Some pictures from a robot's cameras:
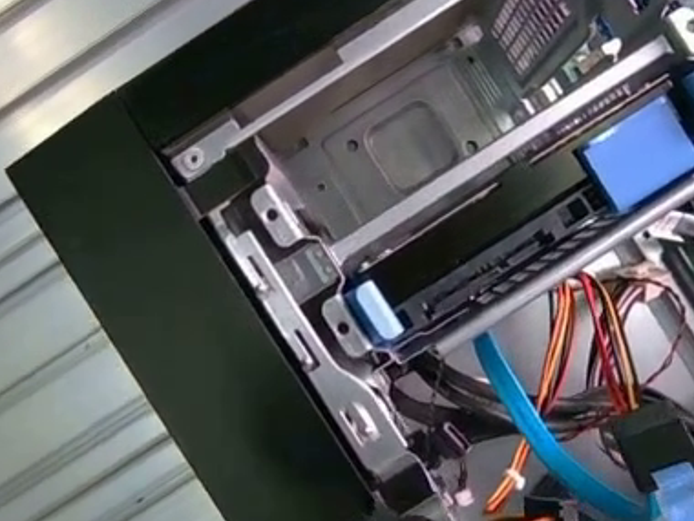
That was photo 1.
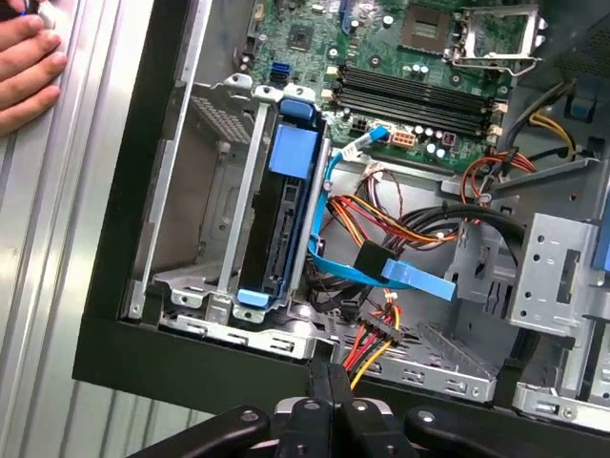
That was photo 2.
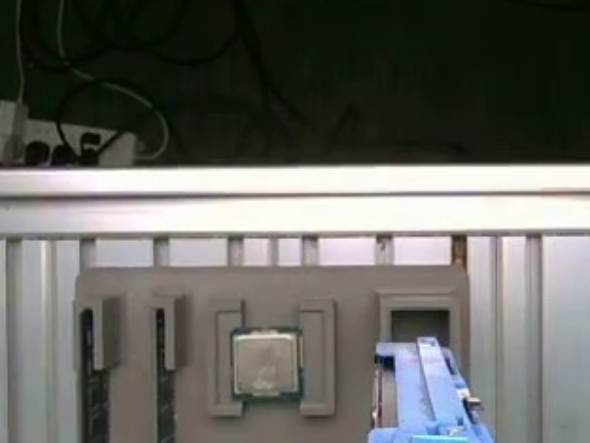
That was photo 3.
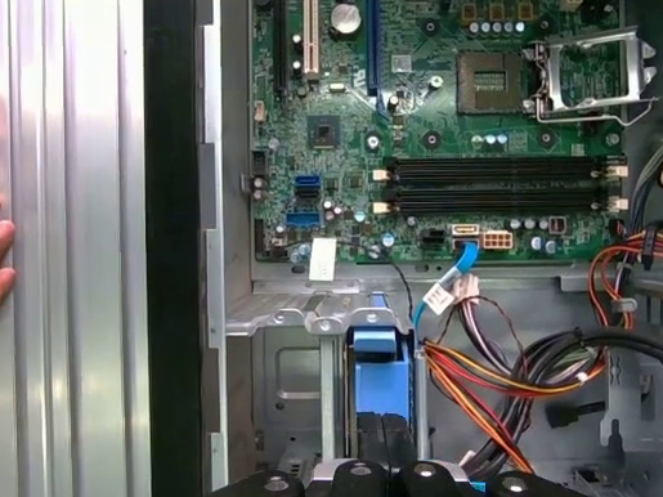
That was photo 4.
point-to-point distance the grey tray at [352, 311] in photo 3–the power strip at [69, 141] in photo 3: 1.00 meters
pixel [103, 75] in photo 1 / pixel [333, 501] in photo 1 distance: 0.26 meters
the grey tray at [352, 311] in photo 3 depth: 0.39 meters
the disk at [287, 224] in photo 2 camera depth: 0.21 meters
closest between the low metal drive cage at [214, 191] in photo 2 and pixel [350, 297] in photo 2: pixel [350, 297] in photo 2
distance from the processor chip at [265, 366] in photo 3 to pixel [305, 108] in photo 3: 0.91 meters
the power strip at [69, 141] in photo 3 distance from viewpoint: 1.29 meters
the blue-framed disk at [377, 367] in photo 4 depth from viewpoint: 0.20 meters
